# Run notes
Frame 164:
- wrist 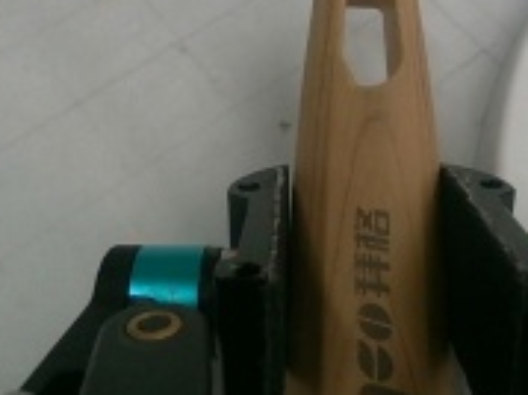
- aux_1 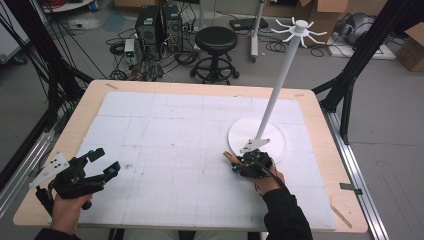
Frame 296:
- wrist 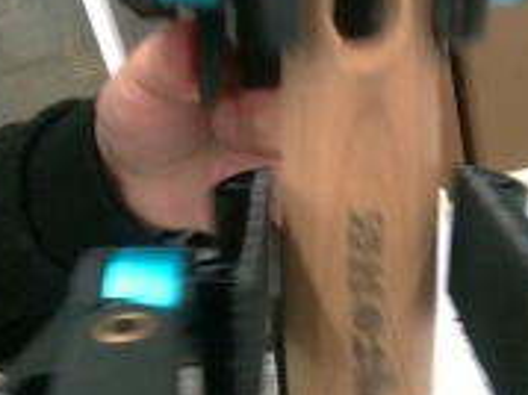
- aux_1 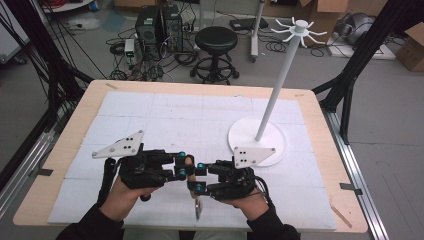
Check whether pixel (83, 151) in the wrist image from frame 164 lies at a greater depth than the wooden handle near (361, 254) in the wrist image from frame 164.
Yes
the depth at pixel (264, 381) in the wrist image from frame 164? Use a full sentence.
The estimated depth of pixel (264, 381) in the wrist image from frame 164 from the camera is 0.071 metres.
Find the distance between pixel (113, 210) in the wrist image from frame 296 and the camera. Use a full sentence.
Looking through the camera, pixel (113, 210) in the wrist image from frame 296 is about 0.283 metres away.
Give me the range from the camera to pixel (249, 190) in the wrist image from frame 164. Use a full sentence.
As far as I can tell, pixel (249, 190) in the wrist image from frame 164 is 0.090 metres from the camera.
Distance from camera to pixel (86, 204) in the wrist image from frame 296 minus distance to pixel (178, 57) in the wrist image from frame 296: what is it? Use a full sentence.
Relative to the camera, pixel (86, 204) in the wrist image from frame 296 is deeper than pixel (178, 57) in the wrist image from frame 296 by 0.091 metres.
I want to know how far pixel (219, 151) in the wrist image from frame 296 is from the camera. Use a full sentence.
Pixel (219, 151) in the wrist image from frame 296 is at a depth of 0.231 metres.
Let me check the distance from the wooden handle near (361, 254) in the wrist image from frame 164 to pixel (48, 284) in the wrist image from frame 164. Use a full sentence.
As the crow flies, the wooden handle near (361, 254) in the wrist image from frame 164 to pixel (48, 284) in the wrist image from frame 164 is 0.059 metres.
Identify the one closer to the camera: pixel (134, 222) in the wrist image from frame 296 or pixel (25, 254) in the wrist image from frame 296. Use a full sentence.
Pixel (134, 222) in the wrist image from frame 296 and pixel (25, 254) in the wrist image from frame 296 differ in depth, and the closer of them is pixel (134, 222) in the wrist image from frame 296.
